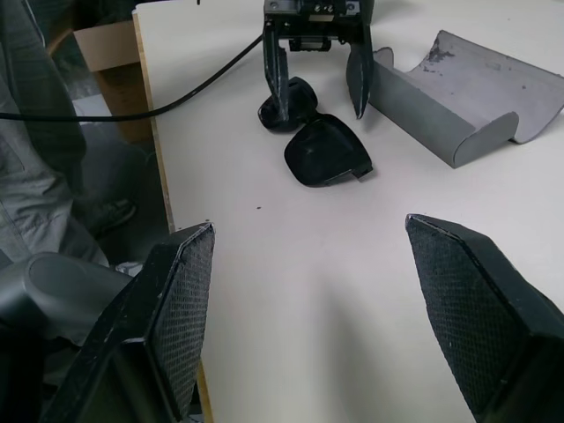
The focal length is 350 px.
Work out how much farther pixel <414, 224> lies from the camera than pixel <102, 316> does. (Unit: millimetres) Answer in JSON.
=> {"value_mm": 39}
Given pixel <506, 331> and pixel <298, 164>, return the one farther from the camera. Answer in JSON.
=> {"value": "pixel <298, 164>"}
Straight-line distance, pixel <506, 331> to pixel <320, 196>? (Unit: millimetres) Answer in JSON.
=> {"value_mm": 188}
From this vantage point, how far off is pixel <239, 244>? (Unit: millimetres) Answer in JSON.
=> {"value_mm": 220}
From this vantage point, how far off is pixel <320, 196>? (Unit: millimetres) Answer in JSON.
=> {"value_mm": 246}
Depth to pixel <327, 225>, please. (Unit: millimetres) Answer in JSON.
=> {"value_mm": 226}
